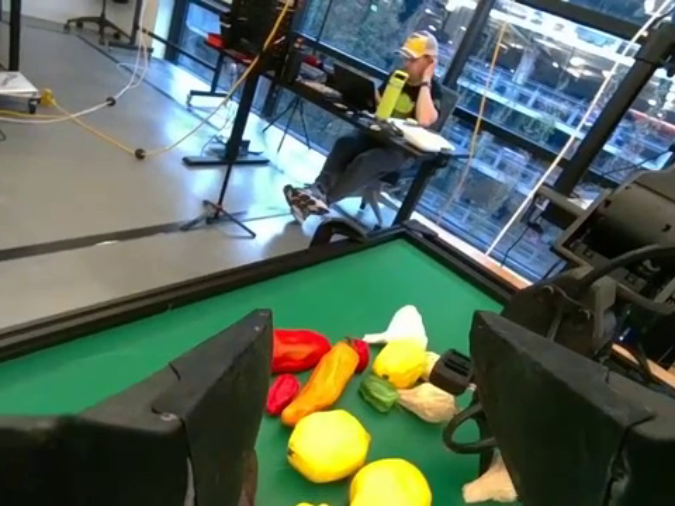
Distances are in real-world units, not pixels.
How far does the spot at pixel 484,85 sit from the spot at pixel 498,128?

12.6in.

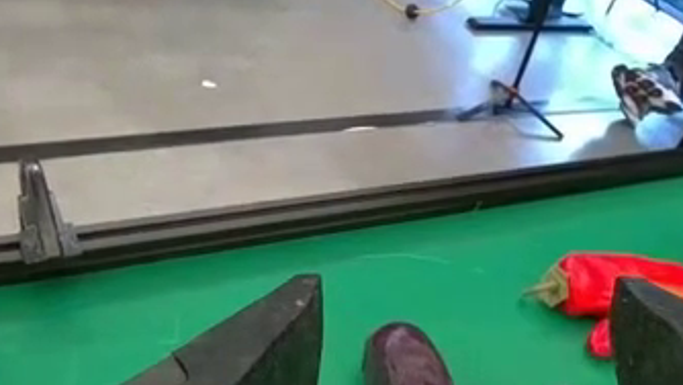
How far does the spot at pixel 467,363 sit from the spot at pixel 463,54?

86.5in.

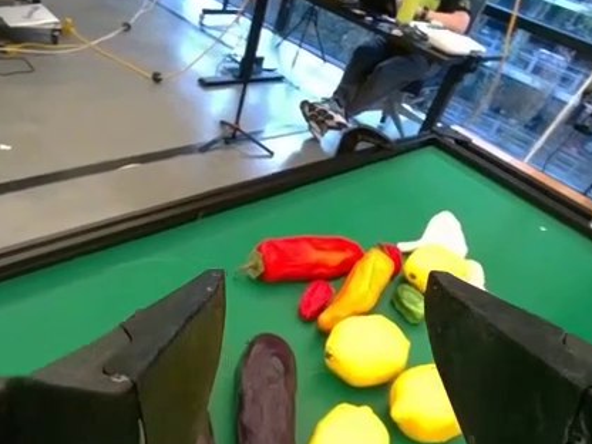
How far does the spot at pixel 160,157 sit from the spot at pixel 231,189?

63.9in.

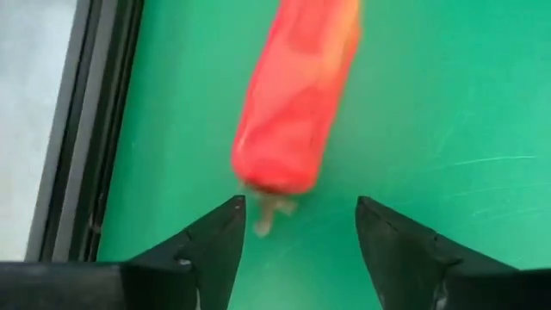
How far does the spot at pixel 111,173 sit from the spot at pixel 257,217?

2.7in.

